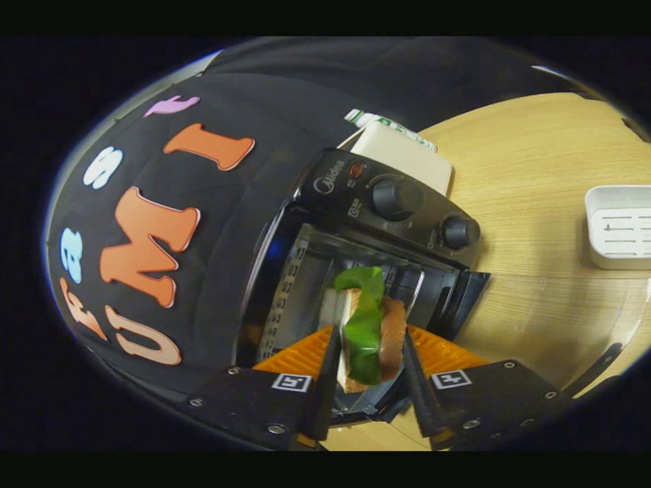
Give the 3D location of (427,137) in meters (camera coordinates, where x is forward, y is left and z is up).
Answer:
(0.395, -0.209, 0.272)

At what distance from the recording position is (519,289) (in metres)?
0.13

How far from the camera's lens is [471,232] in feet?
0.50

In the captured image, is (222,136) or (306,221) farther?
(222,136)

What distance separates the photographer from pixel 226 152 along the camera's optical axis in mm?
511

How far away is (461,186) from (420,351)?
0.26m

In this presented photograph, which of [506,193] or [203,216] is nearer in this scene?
[506,193]

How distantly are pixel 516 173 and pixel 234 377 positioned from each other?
0.31 metres

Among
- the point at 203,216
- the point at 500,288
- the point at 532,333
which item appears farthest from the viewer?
the point at 203,216

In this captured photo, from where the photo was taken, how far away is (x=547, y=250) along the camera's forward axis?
0.11 m

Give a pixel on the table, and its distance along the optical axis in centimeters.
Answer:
(537, 169), 13.8 centimeters

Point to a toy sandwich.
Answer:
[368,325]

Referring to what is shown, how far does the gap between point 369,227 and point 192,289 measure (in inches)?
21.28

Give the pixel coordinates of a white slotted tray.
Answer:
(635, 228)

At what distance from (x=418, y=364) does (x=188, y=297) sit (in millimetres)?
593

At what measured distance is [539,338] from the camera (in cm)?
9.1

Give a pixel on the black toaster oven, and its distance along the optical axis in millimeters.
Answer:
[361,230], 153 millimeters

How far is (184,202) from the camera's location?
0.48m

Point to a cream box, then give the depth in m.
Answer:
(405,157), 0.266 m

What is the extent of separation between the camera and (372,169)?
152 mm

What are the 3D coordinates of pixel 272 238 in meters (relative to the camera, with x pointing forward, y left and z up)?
(0.151, 0.037, 0.005)

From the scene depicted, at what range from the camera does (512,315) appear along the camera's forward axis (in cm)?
12.5
